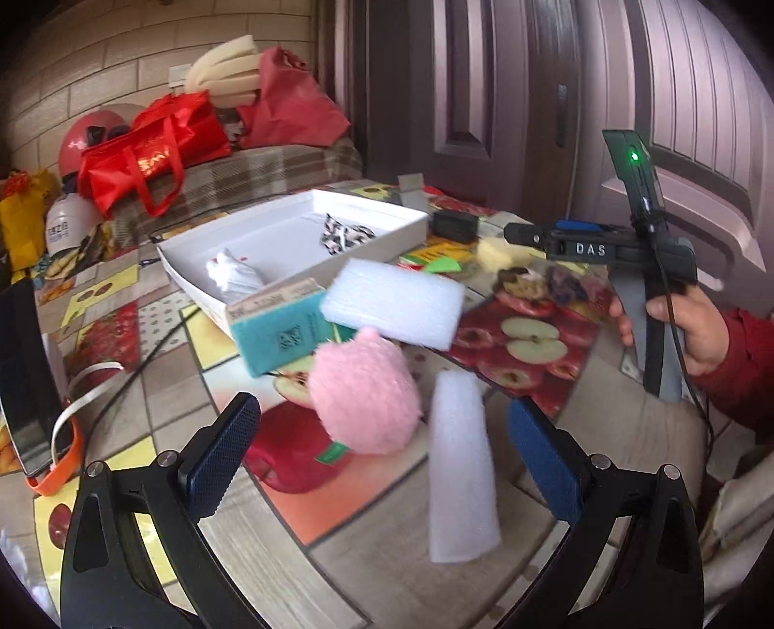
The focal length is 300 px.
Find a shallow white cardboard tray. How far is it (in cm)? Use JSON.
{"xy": [278, 234], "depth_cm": 42.7}
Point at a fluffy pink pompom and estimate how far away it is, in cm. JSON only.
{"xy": [364, 394], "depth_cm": 15.6}
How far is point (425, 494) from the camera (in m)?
0.139
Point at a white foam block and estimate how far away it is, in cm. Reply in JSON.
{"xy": [412, 307], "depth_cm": 19.0}
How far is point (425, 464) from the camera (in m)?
0.155
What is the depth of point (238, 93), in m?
0.603
